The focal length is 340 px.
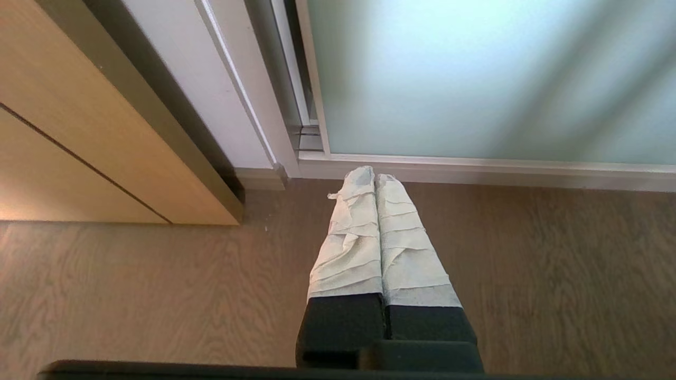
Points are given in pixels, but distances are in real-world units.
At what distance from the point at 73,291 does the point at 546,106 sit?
95.1 cm

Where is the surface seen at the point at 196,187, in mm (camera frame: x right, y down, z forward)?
(-227, -13, 546)

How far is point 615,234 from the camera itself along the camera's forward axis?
0.689 m

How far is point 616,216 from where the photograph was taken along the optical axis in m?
0.704

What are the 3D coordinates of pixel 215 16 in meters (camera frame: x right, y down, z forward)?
(-0.146, -0.211, 0.401)

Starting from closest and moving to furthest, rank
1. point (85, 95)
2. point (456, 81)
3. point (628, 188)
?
point (85, 95) < point (456, 81) < point (628, 188)

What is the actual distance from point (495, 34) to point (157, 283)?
2.401 ft

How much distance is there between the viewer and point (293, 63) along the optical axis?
597 mm

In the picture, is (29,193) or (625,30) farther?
(29,193)

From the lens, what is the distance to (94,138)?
0.431 meters

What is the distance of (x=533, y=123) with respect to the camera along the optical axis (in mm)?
579

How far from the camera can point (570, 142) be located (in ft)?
2.042

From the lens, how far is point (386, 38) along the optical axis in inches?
17.43

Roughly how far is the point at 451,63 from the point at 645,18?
21.7 cm

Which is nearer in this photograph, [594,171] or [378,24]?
[378,24]

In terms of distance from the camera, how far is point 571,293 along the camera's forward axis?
2.120ft

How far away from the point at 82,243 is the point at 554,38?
93.5 cm
